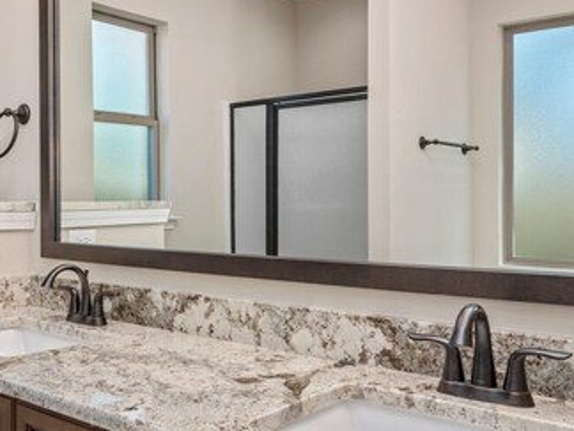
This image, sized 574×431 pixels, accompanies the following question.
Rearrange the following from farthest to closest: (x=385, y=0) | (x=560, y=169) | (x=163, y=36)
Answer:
1. (x=163, y=36)
2. (x=385, y=0)
3. (x=560, y=169)

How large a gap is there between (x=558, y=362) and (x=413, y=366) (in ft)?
0.88

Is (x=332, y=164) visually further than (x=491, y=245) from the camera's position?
Yes

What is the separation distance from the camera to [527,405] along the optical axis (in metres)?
1.15

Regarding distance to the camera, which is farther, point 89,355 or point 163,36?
point 163,36

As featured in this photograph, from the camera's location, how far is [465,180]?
1331 millimetres

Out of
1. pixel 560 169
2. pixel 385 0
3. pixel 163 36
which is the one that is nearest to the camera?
pixel 560 169

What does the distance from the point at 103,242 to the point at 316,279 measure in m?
0.82

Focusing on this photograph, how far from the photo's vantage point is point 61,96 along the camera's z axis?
6.87 ft

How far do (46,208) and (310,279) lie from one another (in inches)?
42.3

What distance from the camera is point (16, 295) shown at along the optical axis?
2141mm

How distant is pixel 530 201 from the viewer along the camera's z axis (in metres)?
1.25

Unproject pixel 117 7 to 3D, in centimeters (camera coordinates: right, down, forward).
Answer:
(-53, -65, 196)

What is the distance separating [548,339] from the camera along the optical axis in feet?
4.00

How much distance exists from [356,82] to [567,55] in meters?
0.44

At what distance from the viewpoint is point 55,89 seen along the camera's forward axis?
6.88 feet

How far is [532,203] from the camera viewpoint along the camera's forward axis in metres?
1.25

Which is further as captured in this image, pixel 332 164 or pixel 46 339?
pixel 46 339

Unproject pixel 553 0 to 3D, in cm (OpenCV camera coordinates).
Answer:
(48, -39, 123)

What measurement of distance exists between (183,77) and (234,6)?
0.82 feet

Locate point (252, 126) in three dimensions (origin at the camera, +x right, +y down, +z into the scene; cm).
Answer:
(-9, -23, 168)

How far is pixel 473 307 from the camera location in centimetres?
120

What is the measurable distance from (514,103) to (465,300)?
38cm
